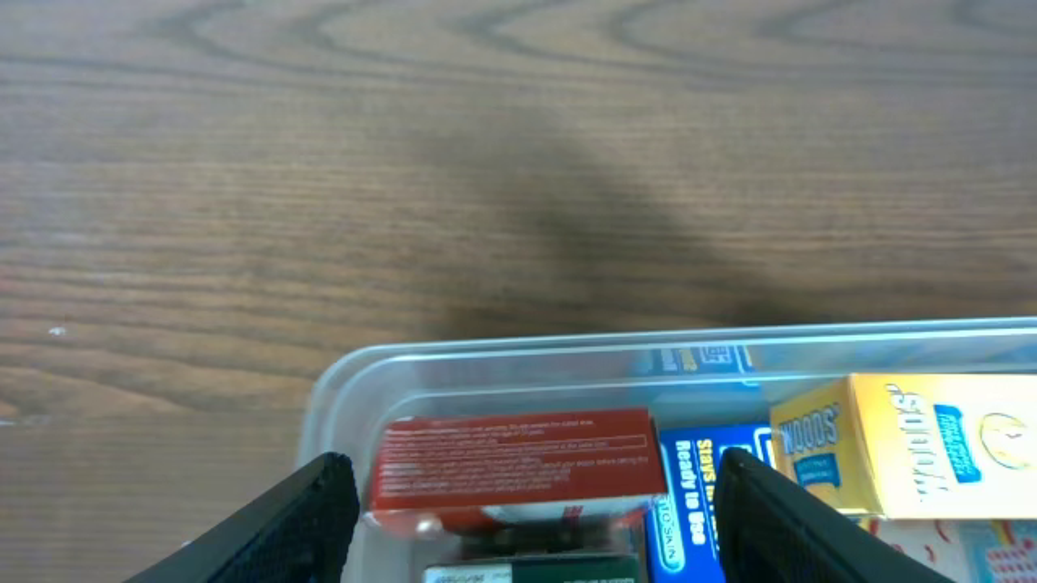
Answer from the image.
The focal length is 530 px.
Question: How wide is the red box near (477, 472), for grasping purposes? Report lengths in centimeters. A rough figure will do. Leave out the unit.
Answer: 3

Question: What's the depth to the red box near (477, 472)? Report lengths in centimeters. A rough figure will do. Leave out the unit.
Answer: 15

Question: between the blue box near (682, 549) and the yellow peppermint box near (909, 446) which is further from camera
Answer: blue box

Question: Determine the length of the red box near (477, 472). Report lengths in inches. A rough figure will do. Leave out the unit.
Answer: 3

